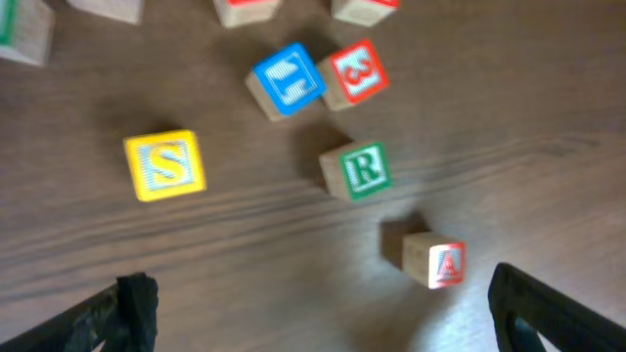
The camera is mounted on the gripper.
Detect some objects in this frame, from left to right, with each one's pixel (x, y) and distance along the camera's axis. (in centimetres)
- yellow letter block: [168, 164], 15.8 cm
- blue letter block: [290, 77], 17.4 cm
- green letter block: [366, 168], 19.4 cm

